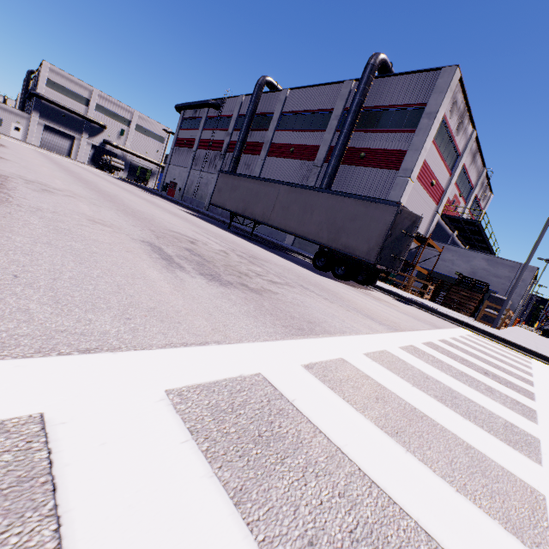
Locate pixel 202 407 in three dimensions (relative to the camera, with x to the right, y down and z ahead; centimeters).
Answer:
(-44, 81, 168)

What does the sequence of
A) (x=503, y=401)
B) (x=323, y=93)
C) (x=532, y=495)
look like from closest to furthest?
(x=532, y=495)
(x=503, y=401)
(x=323, y=93)

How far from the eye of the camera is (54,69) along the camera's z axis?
2029 inches

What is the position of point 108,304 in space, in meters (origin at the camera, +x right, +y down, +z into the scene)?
(-1.51, 0.28, 2.50)

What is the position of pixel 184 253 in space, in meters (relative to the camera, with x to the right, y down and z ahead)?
(-1.95, -0.45, 5.93)

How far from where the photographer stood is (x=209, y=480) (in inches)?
49.1

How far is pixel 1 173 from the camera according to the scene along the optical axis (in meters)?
7.42

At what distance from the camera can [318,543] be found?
1.16 metres

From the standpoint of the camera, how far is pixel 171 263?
4.73m

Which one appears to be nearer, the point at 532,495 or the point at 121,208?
the point at 532,495

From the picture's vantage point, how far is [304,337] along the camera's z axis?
354cm

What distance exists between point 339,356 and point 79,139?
7427 cm

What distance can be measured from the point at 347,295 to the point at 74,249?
7280 millimetres

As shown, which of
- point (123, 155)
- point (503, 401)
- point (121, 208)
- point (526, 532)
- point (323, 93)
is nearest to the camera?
point (526, 532)

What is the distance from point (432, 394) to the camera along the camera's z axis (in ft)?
10.6

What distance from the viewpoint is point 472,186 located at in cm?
2958

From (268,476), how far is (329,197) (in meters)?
13.9

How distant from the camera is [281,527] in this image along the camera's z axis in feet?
3.81

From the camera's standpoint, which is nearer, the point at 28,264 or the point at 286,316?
the point at 28,264

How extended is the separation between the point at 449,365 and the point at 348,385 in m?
3.20

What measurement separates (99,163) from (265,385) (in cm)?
7543

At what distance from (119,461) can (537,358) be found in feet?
46.1
